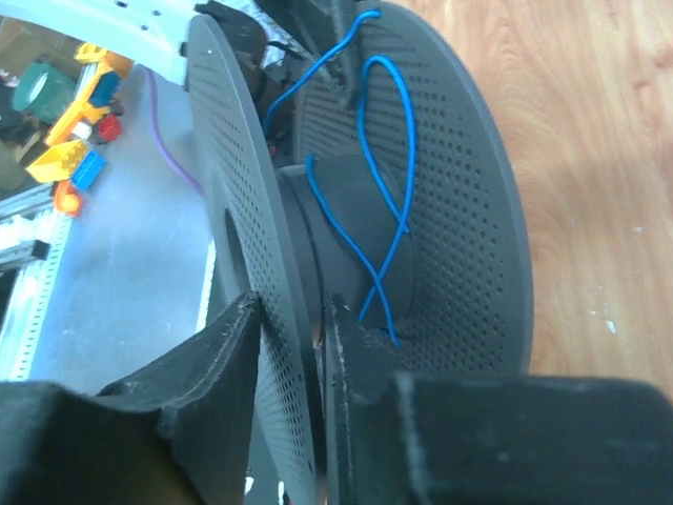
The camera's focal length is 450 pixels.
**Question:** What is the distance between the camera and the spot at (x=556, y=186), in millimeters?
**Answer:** The depth is 356 millimeters.

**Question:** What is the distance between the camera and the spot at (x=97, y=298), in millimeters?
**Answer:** The depth is 603 millimeters.

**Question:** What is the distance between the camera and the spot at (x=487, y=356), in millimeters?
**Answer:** The depth is 149 millimeters.

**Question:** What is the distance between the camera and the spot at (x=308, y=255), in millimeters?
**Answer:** The depth is 160 millimeters.

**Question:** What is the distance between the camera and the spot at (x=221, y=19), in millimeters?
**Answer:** The depth is 411 millimeters.

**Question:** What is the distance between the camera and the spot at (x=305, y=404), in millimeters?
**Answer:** The depth is 121 millimeters.

